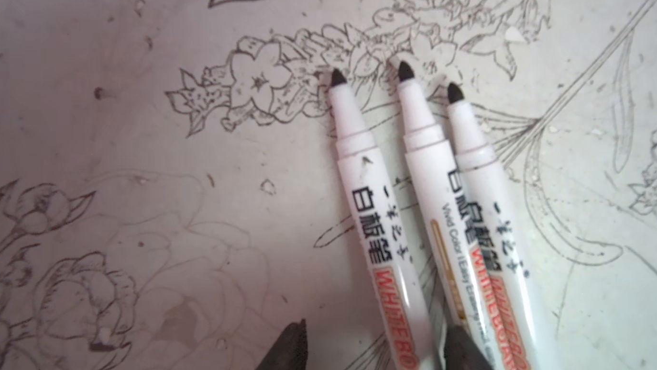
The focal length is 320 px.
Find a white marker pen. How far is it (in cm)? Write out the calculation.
Position in the image: (362, 168)
Endpoints: (368, 268), (410, 256)
Apparent size = sqrt((410 - 368)^2 + (268 - 256)^2) = 44 px
Real size: about 1.2 cm
Depth = focal length * real size / apparent size = 320 * 1.2 / 44 = 8.7 cm
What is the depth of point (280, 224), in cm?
9.9
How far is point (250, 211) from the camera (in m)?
0.098
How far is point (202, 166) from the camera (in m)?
0.097
